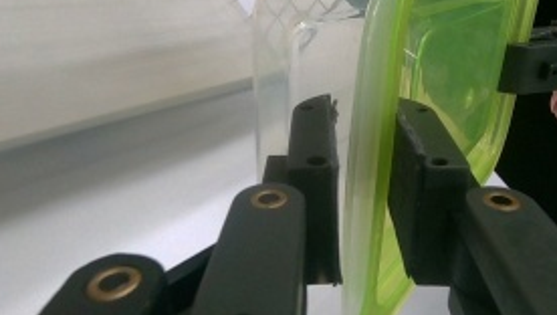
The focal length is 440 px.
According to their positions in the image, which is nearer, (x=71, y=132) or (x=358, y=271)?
(x=358, y=271)

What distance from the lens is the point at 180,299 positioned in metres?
0.070

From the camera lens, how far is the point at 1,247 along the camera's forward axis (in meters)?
0.252

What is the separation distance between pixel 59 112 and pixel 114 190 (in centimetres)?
6.0

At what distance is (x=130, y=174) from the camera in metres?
0.310

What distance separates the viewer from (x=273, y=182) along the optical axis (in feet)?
0.279

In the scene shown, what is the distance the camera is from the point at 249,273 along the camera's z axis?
5.9cm

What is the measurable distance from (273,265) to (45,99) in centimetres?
28.2

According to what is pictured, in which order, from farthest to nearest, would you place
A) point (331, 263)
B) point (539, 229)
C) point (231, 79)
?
point (231, 79) > point (331, 263) > point (539, 229)

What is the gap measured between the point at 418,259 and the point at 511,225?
0.076 ft

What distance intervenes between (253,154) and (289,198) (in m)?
0.299

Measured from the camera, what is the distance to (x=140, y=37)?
365 millimetres

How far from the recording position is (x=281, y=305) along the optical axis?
54mm

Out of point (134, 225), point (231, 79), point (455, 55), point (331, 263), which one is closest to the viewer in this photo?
point (331, 263)

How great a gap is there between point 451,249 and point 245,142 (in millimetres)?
303

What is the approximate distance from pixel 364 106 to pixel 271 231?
0.042 metres

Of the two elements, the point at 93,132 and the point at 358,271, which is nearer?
the point at 358,271

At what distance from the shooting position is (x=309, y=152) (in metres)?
0.087

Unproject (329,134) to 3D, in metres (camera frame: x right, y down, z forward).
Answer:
(0.011, -0.005, 0.095)

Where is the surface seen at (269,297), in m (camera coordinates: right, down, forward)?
(-0.001, 0.017, 0.055)

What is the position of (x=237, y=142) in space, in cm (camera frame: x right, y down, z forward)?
(-3.3, -1.3, 37.2)

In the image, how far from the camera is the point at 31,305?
243 millimetres
